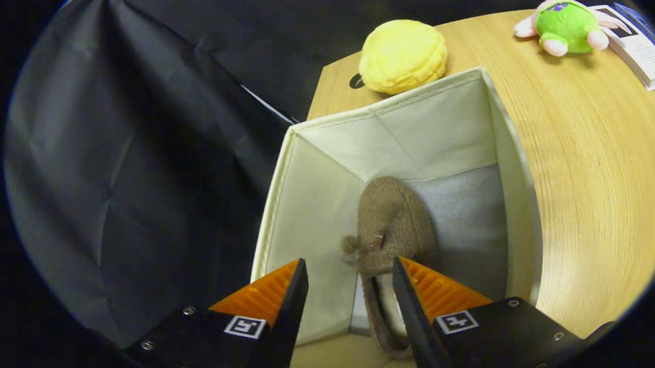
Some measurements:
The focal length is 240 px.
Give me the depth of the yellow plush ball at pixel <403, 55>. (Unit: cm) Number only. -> 27.7
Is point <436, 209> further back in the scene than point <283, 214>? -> Yes
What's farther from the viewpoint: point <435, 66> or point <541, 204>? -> point <435, 66>
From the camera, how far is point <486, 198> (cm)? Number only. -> 22.4
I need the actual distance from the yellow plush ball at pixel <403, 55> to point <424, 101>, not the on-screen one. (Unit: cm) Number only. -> 18.1
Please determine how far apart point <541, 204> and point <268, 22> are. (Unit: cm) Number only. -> 78.6
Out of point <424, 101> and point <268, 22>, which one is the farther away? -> point <268, 22>
